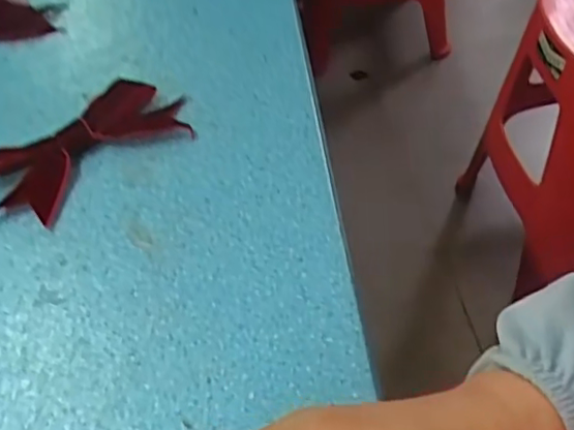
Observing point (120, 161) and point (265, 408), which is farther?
point (120, 161)

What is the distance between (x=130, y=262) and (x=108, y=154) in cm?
9.5

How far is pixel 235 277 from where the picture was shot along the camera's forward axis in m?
0.381

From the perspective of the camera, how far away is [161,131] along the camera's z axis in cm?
46.0

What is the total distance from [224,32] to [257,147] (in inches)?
5.50

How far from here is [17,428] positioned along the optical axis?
0.334m

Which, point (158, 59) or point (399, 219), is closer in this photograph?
point (158, 59)

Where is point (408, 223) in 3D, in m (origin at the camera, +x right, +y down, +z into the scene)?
(0.261, 0.019, 1.426)

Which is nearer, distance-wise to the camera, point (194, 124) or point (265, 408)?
point (265, 408)

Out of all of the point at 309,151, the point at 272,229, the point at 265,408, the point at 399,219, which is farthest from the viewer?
the point at 399,219

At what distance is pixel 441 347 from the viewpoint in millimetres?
1144

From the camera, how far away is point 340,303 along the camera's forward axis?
36.3 centimetres

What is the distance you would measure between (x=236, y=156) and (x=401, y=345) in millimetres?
787

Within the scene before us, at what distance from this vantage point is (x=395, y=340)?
3.767ft

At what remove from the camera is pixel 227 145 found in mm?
452

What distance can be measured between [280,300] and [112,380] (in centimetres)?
9.7

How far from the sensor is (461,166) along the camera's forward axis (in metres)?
1.371

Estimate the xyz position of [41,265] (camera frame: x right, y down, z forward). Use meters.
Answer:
(-0.145, 0.030, 0.398)

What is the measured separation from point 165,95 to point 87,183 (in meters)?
0.091

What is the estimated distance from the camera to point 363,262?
1279 millimetres

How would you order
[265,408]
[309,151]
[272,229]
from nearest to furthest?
[265,408] < [272,229] < [309,151]

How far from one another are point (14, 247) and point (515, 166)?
931mm

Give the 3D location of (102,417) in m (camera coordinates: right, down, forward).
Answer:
(-0.092, 0.101, 0.334)
